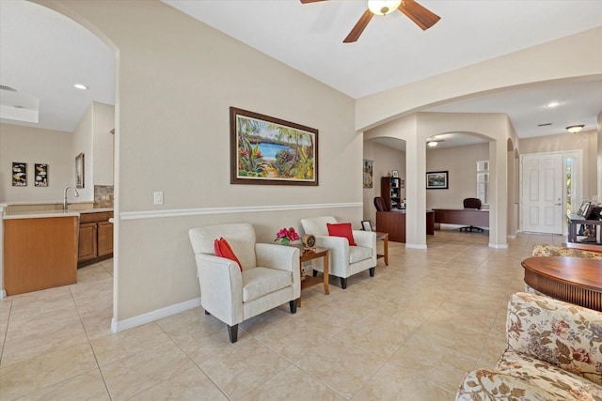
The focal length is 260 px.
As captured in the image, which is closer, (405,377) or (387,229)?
(405,377)

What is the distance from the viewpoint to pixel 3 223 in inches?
115

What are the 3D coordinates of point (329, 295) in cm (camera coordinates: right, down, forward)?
(33, 110, 299)

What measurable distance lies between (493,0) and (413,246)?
423 centimetres

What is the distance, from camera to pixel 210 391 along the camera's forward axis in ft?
5.03

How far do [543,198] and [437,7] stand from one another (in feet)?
24.0

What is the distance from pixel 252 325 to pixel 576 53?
178 inches

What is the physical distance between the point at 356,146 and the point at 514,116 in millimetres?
3682

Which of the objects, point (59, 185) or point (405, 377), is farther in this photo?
point (59, 185)

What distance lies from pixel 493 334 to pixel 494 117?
5.04m

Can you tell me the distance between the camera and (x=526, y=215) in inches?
292

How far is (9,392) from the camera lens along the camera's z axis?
4.99 feet

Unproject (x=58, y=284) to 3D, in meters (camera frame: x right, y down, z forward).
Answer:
(-3.09, 1.07, 3.30)

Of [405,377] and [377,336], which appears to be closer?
[405,377]

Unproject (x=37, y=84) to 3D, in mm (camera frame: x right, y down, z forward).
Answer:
(-4117, -1820, 4047)

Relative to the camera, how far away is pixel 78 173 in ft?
19.3

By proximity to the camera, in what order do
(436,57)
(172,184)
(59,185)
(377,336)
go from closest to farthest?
(377,336)
(172,184)
(436,57)
(59,185)

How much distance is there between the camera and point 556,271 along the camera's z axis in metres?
1.67

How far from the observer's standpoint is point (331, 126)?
433cm

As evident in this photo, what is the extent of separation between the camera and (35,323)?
92.3 inches

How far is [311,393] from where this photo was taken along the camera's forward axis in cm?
151

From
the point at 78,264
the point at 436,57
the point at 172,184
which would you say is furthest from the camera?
the point at 78,264

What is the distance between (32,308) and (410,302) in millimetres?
3919
